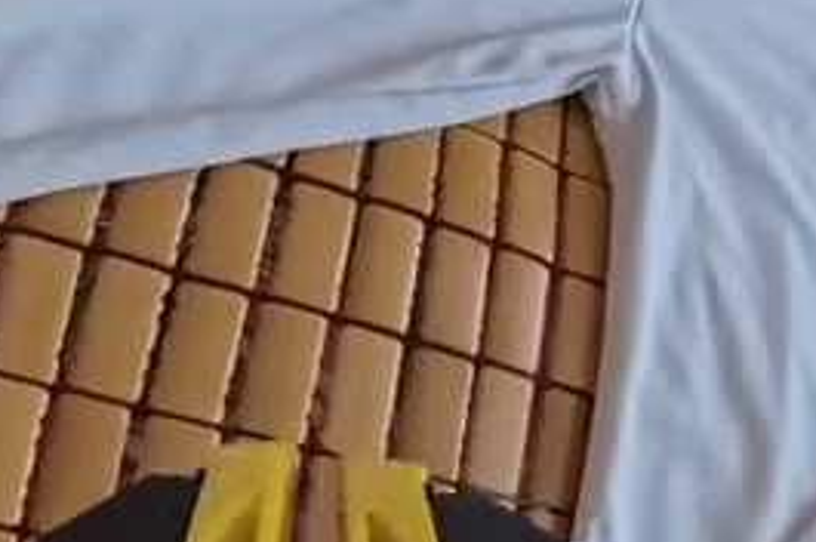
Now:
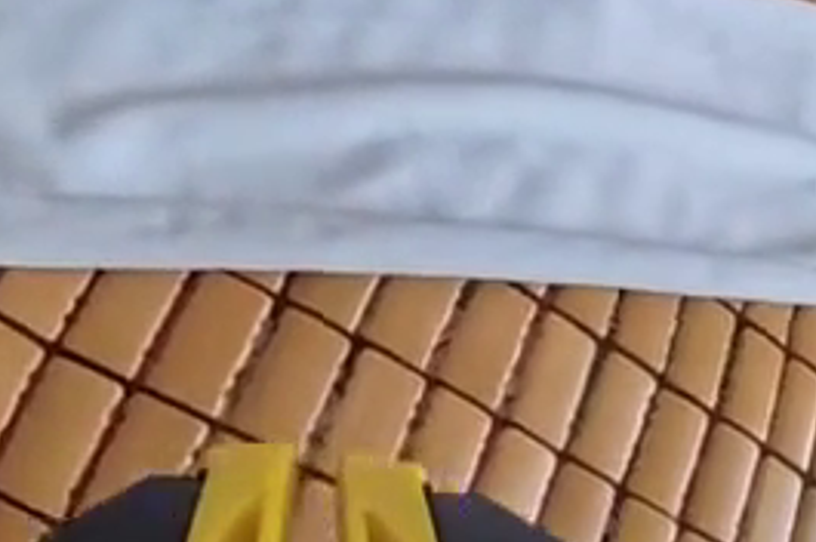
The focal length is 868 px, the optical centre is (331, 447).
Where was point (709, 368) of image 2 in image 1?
[244, 243]
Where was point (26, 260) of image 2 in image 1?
out of view
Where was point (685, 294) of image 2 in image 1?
[197, 166]
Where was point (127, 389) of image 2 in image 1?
out of view
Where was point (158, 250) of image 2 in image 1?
out of view
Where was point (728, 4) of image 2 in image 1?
out of view
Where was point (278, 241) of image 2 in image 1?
out of view
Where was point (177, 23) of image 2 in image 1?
out of view
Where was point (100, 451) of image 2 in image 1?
out of view
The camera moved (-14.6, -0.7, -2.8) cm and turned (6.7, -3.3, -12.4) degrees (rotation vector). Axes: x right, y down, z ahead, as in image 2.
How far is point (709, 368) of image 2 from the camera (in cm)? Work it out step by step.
Match in image 1: (244, 243)
Lens distortion: too large to triangulate
Estimated depth ≈ 31.5 cm
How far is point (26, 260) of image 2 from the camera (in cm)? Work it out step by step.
Match in image 1: out of view, so can't triangulate
Estimated depth ≈ 24.4 cm
